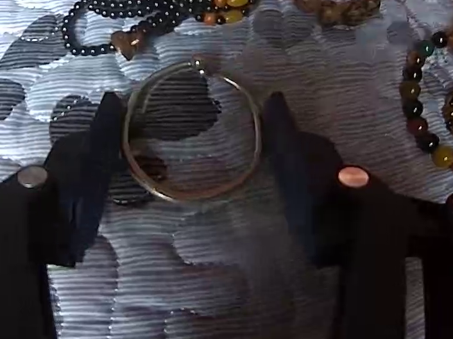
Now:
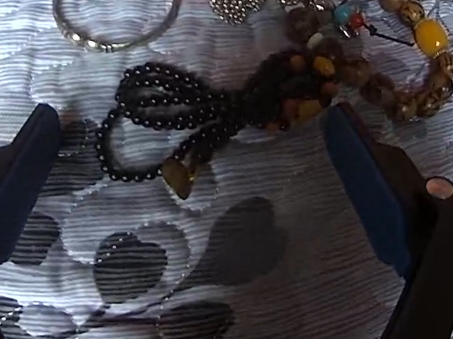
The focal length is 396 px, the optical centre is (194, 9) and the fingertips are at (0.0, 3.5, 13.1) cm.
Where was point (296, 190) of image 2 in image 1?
[228, 69]
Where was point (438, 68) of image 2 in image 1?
out of view
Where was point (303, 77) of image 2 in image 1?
out of view
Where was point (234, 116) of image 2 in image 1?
[175, 3]
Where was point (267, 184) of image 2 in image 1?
[203, 63]
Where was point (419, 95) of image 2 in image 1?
[346, 5]
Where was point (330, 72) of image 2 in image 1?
out of view
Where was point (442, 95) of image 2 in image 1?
[368, 7]
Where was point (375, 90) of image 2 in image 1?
out of view
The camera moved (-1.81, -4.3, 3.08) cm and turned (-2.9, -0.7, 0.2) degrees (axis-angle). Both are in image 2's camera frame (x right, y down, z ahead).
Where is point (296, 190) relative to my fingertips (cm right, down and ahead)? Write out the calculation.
Match in image 1: (228, 69)
Lens distortion: too large to triangulate
Depth ≈ 11.4 cm
Right of the camera ≈ 3.2 cm
Down from the camera ≈ 5.8 cm
Offset = (right, down, depth) - fingertips = (3.2, 5.8, 11.4) - (0.0, 3.5, 13.1) = (3.2, 2.3, -1.7) cm
Would closing now pinch that exact spot? maybe
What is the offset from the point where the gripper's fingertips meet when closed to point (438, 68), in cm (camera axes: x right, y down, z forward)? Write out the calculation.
Match in image 1: out of view, so can't triangulate
Depth ≈ 13.8 cm
Right of the camera ≈ 9.9 cm
Down from the camera ≈ 2.4 cm
Offset = (right, down, depth) - fingertips = (9.9, 2.4, 13.8) - (0.0, 3.5, 13.1) = (9.9, -1.1, 0.7) cm
Would closing now pinch that exact spot? no
